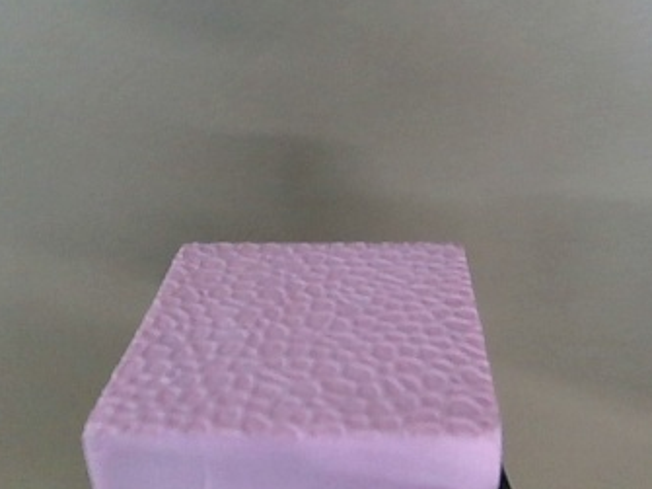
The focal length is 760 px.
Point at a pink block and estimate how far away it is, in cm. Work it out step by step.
Position in the image: (292, 441)
Opposite edges: (84, 445), (499, 445)
Span in pixels = 499 - 84 = 415 px
True span ≈ 5.7 cm
Distance = focal length × true span / span in pixels = 760 × 5.7 / 415 = 10.4 cm
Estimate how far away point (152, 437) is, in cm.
10.3
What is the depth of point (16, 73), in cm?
27.5
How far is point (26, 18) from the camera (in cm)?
26.8
